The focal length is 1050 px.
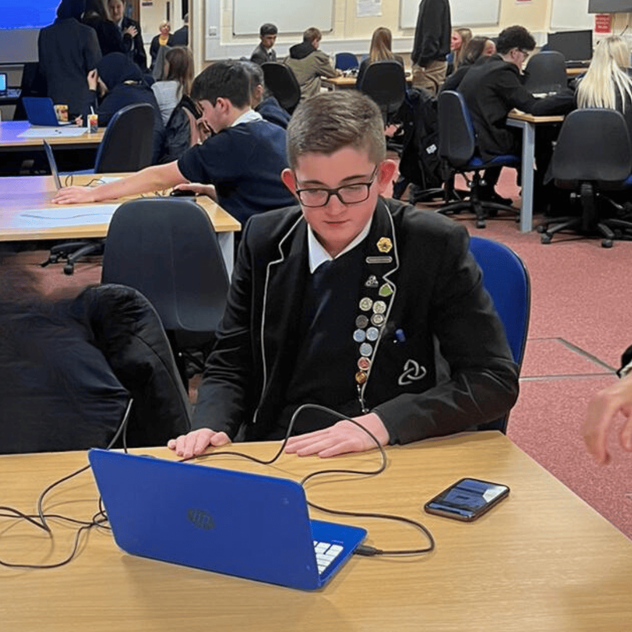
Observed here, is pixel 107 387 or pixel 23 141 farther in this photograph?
pixel 23 141

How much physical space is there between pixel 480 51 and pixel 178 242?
536 cm

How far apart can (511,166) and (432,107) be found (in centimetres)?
76

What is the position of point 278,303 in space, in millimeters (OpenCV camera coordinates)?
(-73, -24, 2029)

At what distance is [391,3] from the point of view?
42.4 ft

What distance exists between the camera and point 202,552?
133cm

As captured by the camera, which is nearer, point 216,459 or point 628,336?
point 216,459

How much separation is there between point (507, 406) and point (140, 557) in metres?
0.76

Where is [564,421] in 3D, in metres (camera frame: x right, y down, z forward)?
(0.90, 0.38, 3.80)

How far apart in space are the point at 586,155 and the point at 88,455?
5370 mm

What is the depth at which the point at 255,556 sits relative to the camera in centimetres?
129

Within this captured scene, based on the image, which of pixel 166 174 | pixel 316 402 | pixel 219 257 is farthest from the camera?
pixel 166 174

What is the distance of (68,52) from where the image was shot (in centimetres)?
782

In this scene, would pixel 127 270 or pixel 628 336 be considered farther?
pixel 628 336

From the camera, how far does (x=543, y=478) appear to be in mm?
1621

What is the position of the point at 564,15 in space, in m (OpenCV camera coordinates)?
(3.12, -3.77, 13.12)

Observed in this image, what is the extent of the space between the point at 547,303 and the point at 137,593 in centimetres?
431

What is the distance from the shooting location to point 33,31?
9.51 m

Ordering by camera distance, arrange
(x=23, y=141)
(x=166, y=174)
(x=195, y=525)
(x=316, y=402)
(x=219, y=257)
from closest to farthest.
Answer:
(x=195, y=525) → (x=316, y=402) → (x=219, y=257) → (x=166, y=174) → (x=23, y=141)

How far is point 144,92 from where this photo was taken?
674 centimetres

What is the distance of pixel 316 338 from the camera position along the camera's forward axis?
2.02m

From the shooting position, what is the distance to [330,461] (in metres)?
1.69

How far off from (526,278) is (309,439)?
666 millimetres
